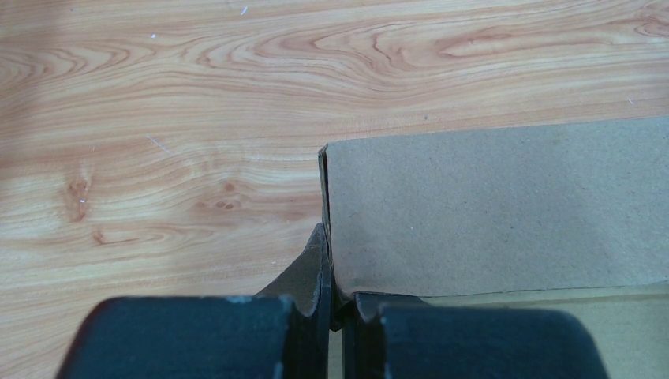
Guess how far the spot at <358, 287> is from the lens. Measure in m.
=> ~0.085 m
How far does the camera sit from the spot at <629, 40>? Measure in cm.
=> ~21.5 cm
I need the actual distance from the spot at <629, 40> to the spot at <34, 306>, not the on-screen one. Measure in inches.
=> ~15.1 in
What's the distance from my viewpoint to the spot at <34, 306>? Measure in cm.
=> ~18.1 cm
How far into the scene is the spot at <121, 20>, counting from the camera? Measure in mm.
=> ~237 mm
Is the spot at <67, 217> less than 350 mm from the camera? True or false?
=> True
